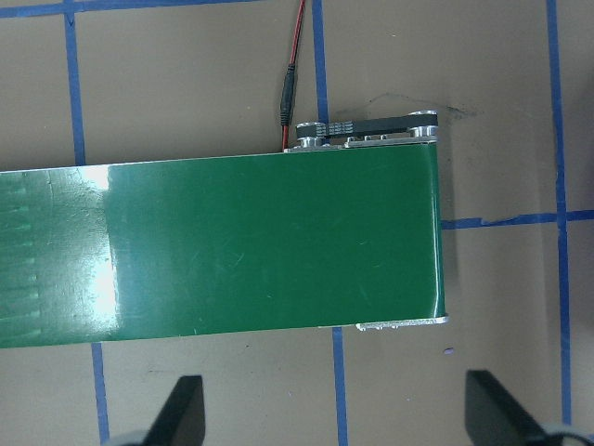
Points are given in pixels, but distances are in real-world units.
Going straight from the point at (357, 392) to the point at (141, 296) covers 23.8 cm.
Judging by eye, the point at (357, 392) is 44.4 cm from the camera.
The point at (290, 429) is at a depth of 44.4 cm.
Checking the point at (374, 19) against the point at (141, 296), the farther from the camera turns out to be the point at (374, 19).
The z-distance from the camera to the point at (525, 162) is 43.7 cm.
The actual distance between the point at (374, 19) and the point at (566, 27) is close to 19.6 cm.
